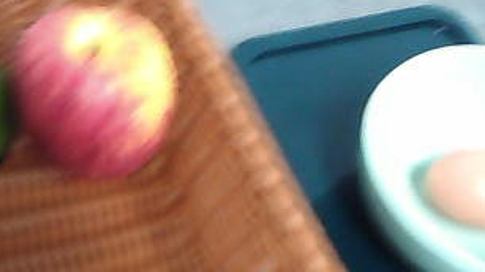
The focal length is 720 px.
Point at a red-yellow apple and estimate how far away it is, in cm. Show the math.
Position in the image: (93, 67)
Edge pixels: (95, 7), (95, 176)
Apparent span = 176 - 7 = 169 px
True span ≈ 7.6 cm
Distance = focal length * true span / apparent span = 720 * 7.6 / 169 = 32.4 cm
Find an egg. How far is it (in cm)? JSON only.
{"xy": [481, 188], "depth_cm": 36.9}
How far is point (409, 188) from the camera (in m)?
0.386
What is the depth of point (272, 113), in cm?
40.2
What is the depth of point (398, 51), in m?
0.445
